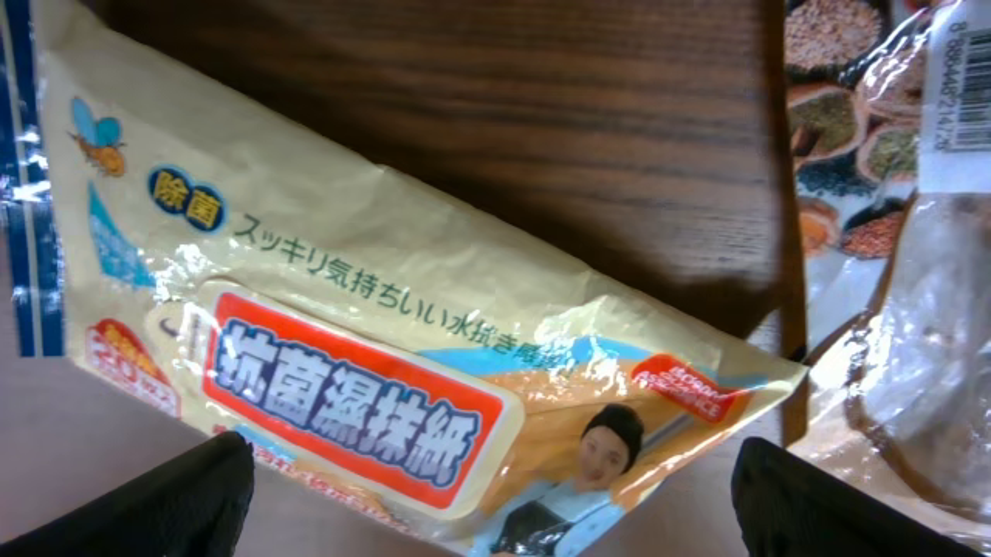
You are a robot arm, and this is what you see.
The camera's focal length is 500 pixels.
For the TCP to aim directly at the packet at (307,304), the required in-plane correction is 4.9 centimetres left and 0.9 centimetres up.
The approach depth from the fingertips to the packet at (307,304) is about 4.6 centimetres.
